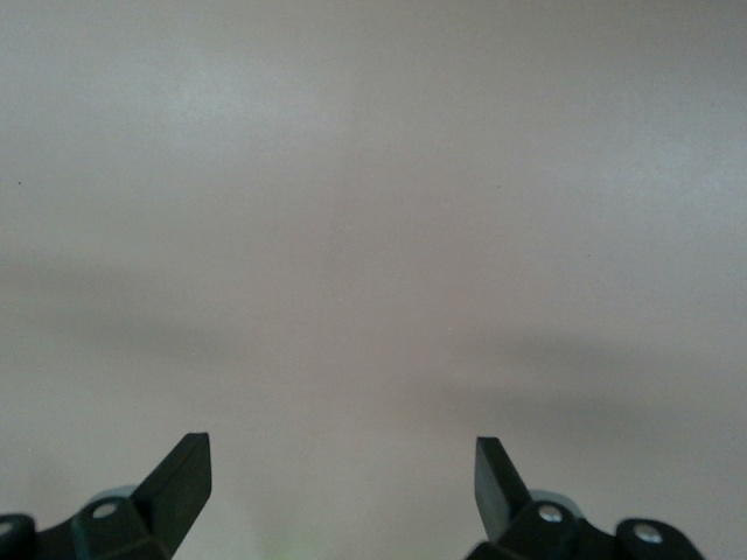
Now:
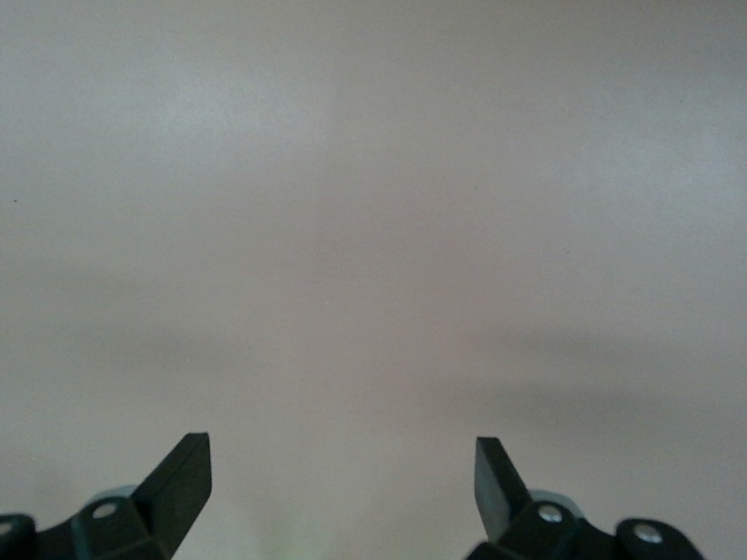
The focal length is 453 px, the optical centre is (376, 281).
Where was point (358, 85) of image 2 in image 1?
[381, 76]
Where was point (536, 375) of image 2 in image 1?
[551, 380]
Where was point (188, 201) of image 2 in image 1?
[200, 189]
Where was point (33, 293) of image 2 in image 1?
[34, 279]
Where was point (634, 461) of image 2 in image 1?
[647, 471]
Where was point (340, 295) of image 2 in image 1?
[353, 292]
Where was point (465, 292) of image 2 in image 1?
[482, 293]
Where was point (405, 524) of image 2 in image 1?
[411, 529]
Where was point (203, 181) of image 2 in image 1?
[216, 169]
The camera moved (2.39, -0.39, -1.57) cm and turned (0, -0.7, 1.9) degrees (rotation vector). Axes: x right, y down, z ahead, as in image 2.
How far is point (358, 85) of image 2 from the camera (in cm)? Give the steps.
Same point in image 1: (381, 76)
Lens distortion: small
Corrected for the turn = (381, 76) rotated by (0, 0.7, -1.9) degrees = (380, 76)
Shift in x = 380 - 358 = 22 px
Pixels from centre = 380 - 376 = 4 px
Depth = (focal length · move right - pixels from centre · move ahead) / shift = (453 · 2.39 - 4 · (-1.57)) / 22 = (1082.67 - (-6.28)) / 22 = 1088.95 / 22 = 49.5 cm
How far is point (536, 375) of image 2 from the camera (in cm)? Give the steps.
Same point in image 1: (551, 380)
Lens distortion: small
Corrected for the turn = (551, 380) rotated by (0, 0.7, -1.9) degrees = (561, 375)
Shift in x = 561 - 536 = 25 px
Pixels from centre = 561 - 376 = 185 px
Depth = (focal length · move right - pixels from centre · move ahead) / shift = (453 · 2.39 - 185 · (-1.57)) / 25 = (1082.67 - (-290.45)) / 25 = 1373.12 / 25 = 54.9 cm
